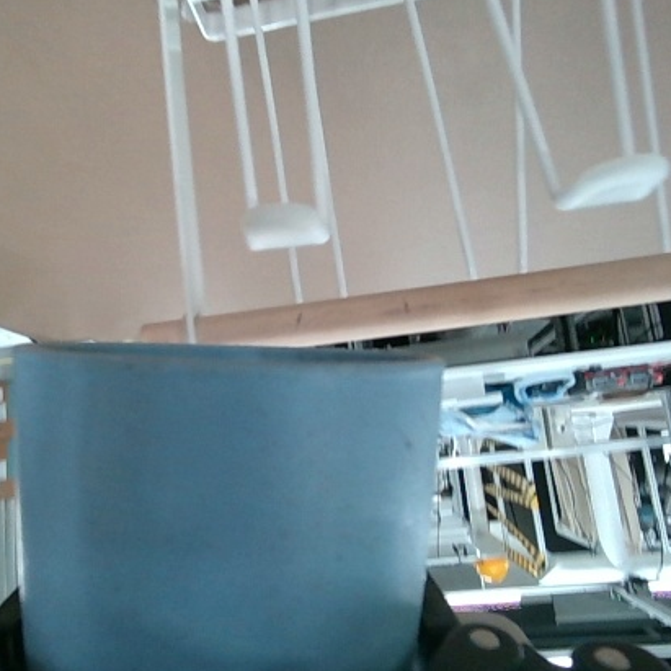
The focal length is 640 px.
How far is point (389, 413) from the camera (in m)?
0.09
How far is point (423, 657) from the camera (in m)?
0.12
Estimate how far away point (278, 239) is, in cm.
19.2
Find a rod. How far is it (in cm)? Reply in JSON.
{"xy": [533, 294], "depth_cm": 18.3}
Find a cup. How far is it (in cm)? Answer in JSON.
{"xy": [222, 536], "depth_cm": 8.4}
